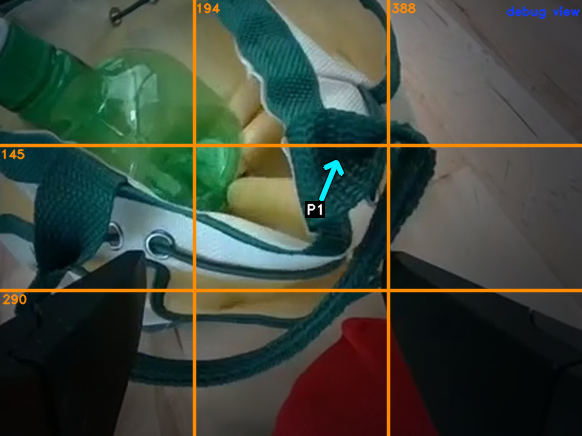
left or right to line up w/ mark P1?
right
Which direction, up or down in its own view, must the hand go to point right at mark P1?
up
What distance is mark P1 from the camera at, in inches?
4.8
